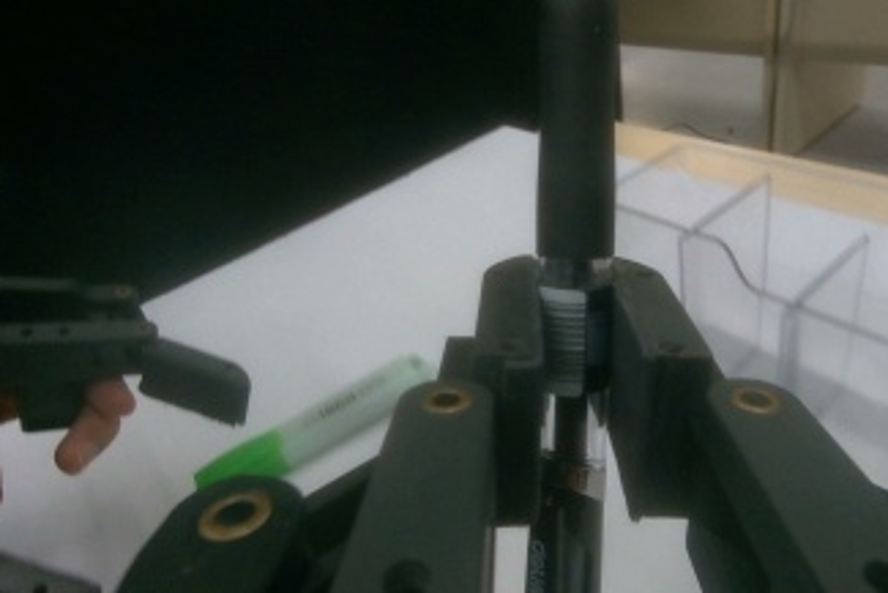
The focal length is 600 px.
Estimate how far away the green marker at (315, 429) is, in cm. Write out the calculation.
Real size ≈ 2.2 cm
Edge pixels: (306, 411), (327, 449)
Apparent size = √((327 - 306)² + (449 - 411)²) = 43 px
Depth = focal length × real size / apparent size = 600 × 2.2 / 43 = 30.7 cm
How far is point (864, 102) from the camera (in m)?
2.080
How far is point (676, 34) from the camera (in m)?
1.771
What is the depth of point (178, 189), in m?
0.533
